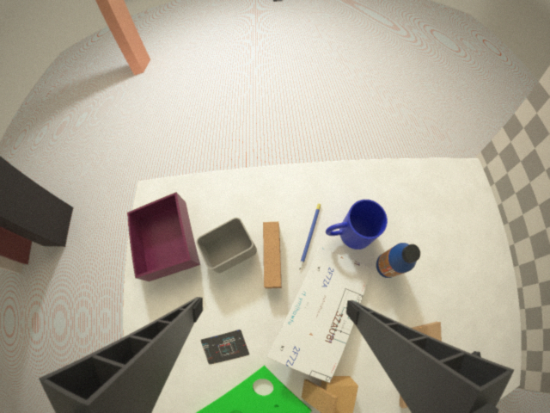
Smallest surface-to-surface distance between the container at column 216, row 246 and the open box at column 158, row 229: 18 millimetres
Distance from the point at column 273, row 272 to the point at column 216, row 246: 136 millimetres
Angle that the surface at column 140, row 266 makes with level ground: 90°
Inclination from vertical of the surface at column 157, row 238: 90°
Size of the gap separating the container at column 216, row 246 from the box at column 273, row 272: 16 millimetres
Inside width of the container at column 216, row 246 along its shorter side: 64 millimetres
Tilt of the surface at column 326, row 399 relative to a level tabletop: 66°
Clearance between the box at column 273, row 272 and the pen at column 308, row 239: 35 millimetres
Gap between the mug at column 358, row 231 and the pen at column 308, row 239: 33 millimetres
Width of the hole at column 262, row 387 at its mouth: 39 millimetres
